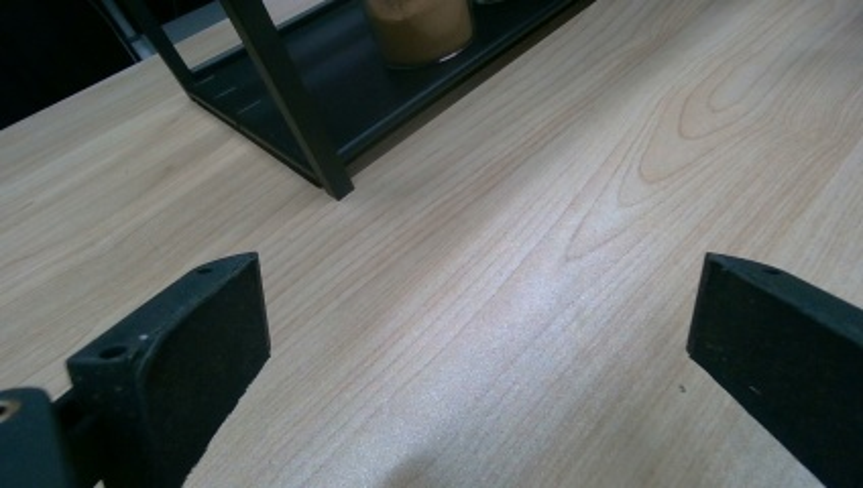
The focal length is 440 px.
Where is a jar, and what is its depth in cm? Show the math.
Pixel: (420, 27)
Edges: (375, 33), (471, 33)
Size in the image = 471 - 375 = 96 px
Real size: about 5.0 cm
Depth = focal length * real size / size in the image = 440 * 5.0 / 96 = 22.9 cm
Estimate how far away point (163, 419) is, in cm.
6.1
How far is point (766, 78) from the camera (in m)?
0.178
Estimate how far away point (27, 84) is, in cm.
148.5
